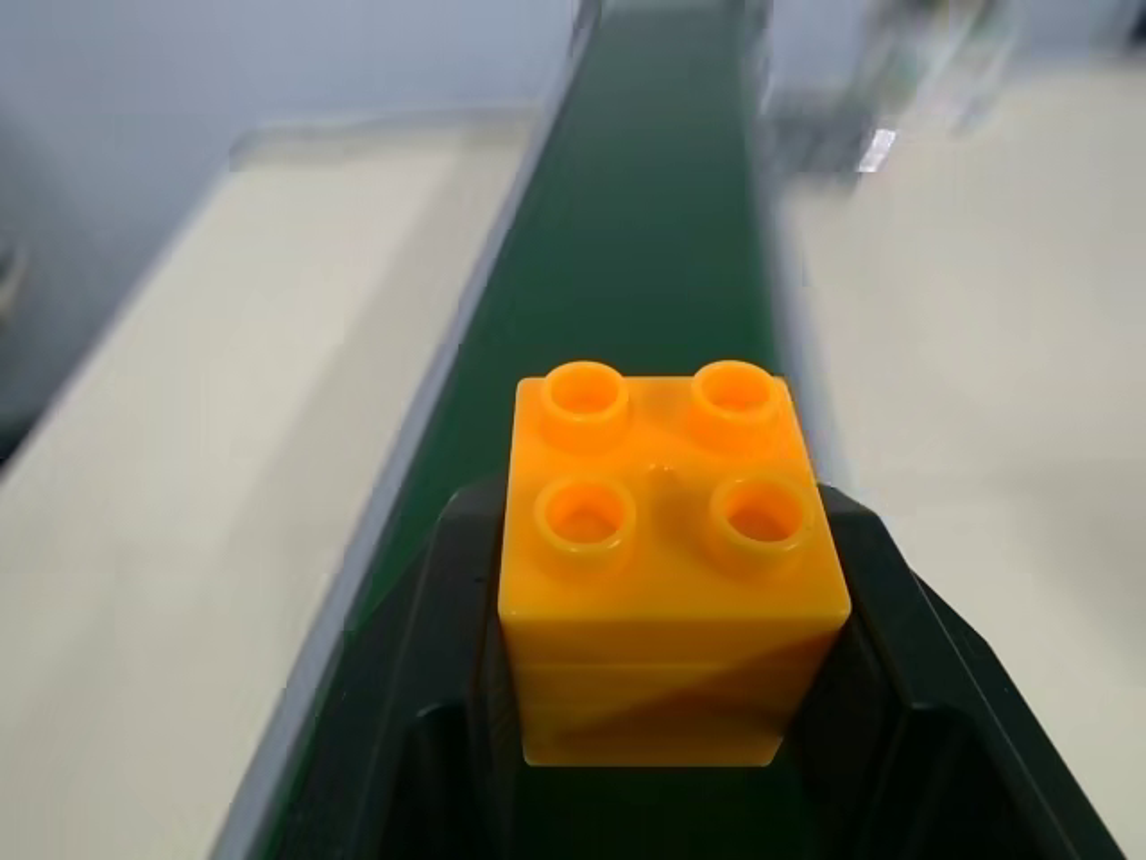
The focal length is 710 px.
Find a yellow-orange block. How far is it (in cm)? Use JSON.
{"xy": [670, 574], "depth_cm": 6.5}
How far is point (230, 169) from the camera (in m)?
0.492
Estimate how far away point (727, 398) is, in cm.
7.9
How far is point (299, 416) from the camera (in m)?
0.301
